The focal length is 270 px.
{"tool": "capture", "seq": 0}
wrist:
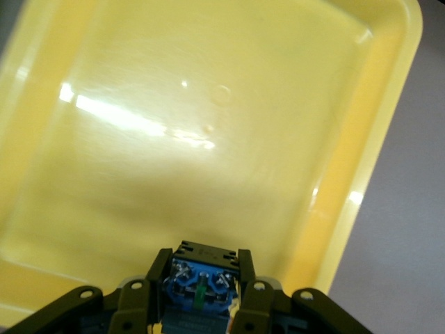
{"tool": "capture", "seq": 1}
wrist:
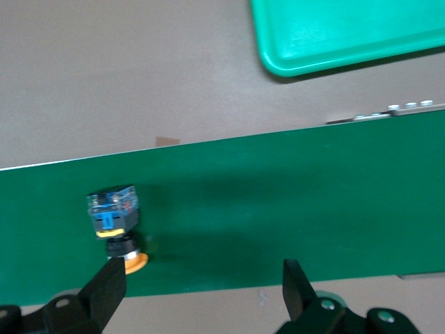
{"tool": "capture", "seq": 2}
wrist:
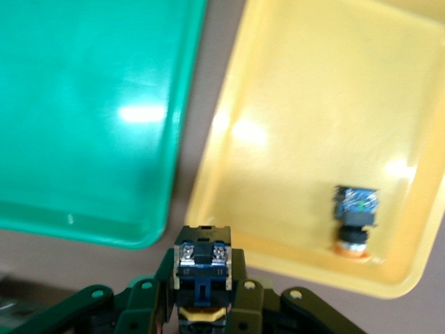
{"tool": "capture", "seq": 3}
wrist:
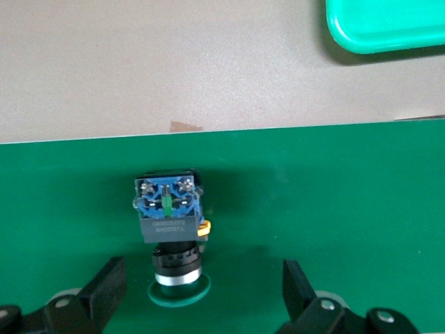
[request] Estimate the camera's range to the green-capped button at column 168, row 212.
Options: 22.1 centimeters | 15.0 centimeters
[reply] 15.0 centimeters
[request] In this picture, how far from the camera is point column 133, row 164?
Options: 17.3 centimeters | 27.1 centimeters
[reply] 17.3 centimeters
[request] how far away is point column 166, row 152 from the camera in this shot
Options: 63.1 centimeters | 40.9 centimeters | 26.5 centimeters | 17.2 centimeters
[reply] 17.2 centimeters
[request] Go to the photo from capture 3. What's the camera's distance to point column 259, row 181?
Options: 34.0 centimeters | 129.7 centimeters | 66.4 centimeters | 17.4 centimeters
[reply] 17.4 centimeters
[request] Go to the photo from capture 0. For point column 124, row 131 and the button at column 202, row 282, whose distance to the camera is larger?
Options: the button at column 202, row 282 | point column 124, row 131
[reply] point column 124, row 131
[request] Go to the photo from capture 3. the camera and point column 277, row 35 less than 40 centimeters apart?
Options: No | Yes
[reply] Yes
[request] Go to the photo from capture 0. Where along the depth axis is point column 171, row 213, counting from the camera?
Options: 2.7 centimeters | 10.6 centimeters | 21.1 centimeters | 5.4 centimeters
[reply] 21.1 centimeters
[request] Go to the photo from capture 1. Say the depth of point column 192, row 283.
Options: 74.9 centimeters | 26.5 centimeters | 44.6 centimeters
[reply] 26.5 centimeters
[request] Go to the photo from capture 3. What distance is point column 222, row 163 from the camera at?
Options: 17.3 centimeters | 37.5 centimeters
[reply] 17.3 centimeters
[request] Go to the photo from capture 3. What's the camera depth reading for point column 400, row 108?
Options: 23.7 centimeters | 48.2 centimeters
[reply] 23.7 centimeters
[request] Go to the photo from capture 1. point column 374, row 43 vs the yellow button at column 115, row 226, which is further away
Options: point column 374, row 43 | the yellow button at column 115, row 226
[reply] point column 374, row 43
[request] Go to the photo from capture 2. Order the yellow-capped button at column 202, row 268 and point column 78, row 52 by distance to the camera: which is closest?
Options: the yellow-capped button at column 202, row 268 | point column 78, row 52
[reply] the yellow-capped button at column 202, row 268
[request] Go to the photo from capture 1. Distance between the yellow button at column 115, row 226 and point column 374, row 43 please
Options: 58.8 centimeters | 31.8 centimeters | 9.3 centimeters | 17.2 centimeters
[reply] 31.8 centimeters
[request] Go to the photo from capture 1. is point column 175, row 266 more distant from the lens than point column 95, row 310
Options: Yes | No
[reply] Yes
